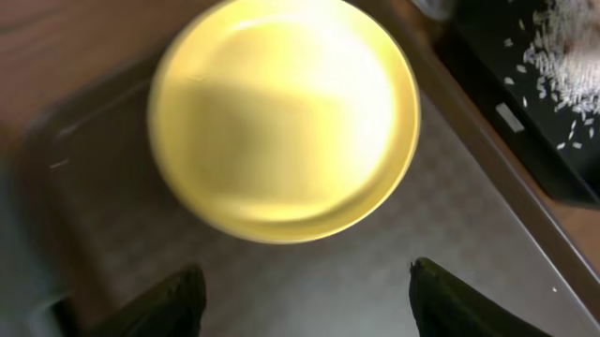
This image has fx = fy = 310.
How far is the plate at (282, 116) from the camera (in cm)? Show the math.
Physical span ≈ 19.3 cm
Opposite edges: (147, 122), (419, 122)
Span in the image = 419 - 147 = 272 px
Depth = focal length · physical span / span in the image = 310 · 19.3 / 272 = 22.0 cm
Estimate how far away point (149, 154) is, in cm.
22.5
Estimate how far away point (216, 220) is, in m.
0.210
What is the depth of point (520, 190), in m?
0.223
